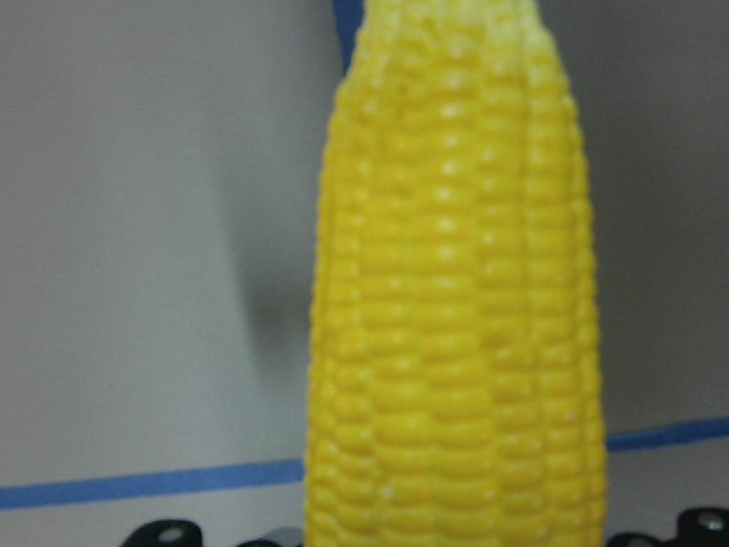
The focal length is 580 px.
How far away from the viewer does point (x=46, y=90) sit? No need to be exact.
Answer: 21 centimeters
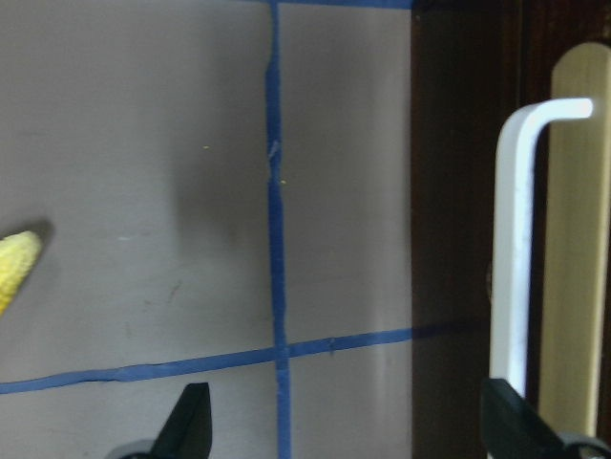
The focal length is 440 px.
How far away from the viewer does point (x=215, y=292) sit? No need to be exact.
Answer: 30 centimeters
